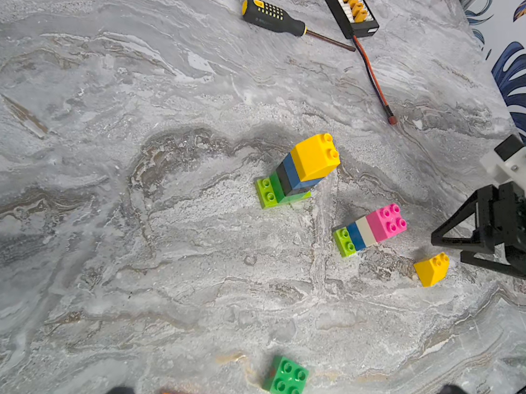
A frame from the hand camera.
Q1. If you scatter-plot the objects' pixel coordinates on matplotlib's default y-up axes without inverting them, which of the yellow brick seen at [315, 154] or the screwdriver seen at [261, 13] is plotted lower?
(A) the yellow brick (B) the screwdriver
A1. B

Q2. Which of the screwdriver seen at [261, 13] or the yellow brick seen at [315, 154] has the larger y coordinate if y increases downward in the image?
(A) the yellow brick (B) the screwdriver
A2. A

